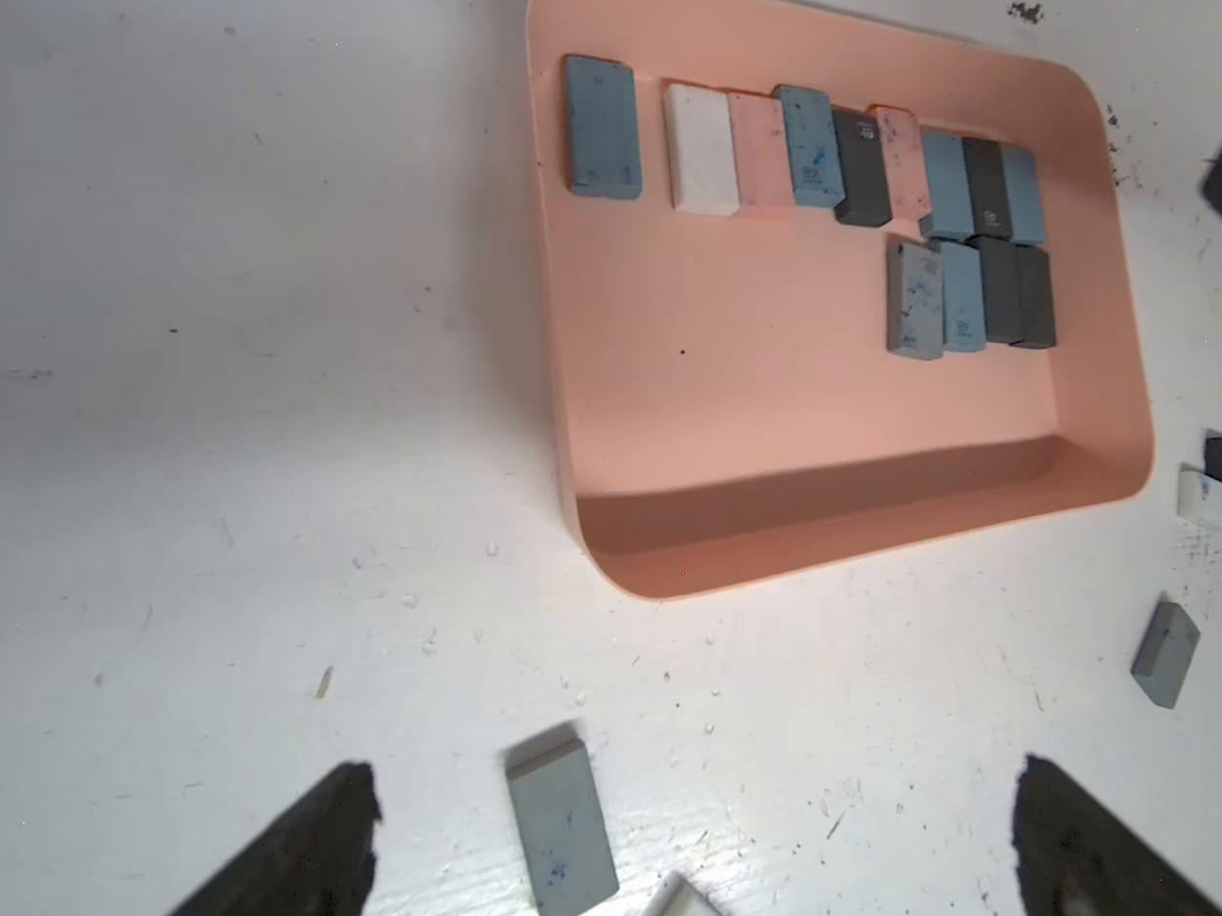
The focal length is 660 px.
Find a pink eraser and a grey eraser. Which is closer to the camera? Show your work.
Pink eraser: pixel (762, 159), depth ≈ 25.8 cm
Grey eraser: pixel (1165, 654), depth ≈ 33.4 cm
Depths: 25.8 < 33.4
Closer: pink eraser
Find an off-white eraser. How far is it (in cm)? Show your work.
Location: (697, 110)
Opposite edges: (696, 85), (707, 214)
Apparent size = √((707 - 696)² + (214 - 85)²) = 129 px
Actual size ≈ 4.7 cm
Depth = focal length · actual size / apparent size = 660 · 4.7 / 129 = 24.0 cm
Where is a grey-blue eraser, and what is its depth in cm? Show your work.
Location: (600, 82)
Opposite edges: (599, 60), (607, 197)
Apparent size = √((607 - 599)² + (197 - 60)²) = 137 px
Actual size ≈ 4.7 cm
Depth = focal length · actual size / apparent size = 660 · 4.7 / 137 = 22.6 cm
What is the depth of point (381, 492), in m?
0.20
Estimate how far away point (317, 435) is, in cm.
19.4
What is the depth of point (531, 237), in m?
0.23
